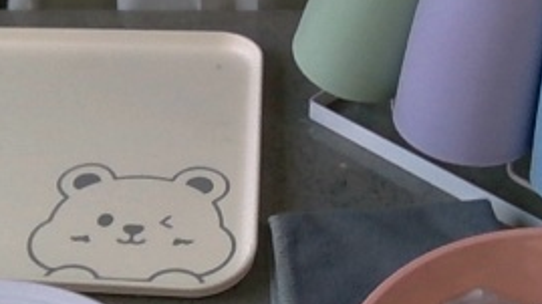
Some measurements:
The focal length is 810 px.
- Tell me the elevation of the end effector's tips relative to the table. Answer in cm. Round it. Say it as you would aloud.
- twenty-three centimetres
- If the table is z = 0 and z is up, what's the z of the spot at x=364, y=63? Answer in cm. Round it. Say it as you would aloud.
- eight centimetres
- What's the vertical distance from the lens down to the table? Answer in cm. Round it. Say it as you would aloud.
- thirty-one centimetres
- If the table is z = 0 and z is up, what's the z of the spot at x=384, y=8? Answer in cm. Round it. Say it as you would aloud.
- eleven centimetres
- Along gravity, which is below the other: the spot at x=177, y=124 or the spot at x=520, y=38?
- the spot at x=177, y=124
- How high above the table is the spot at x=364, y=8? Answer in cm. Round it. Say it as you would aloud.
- eleven centimetres
